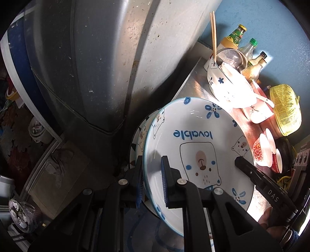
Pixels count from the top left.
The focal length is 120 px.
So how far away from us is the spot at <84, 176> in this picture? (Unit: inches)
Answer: Estimated at 28.9 in.
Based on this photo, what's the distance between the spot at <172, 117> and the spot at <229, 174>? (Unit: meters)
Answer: Close to 0.133 m.
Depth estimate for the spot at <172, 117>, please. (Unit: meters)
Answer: Looks like 0.145 m.
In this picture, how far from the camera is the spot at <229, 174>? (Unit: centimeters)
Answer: 15.4 cm or so.
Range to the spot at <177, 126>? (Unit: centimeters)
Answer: The spot at <177, 126> sits about 15.4 cm away.
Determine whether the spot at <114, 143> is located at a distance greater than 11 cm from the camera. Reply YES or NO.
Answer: YES.
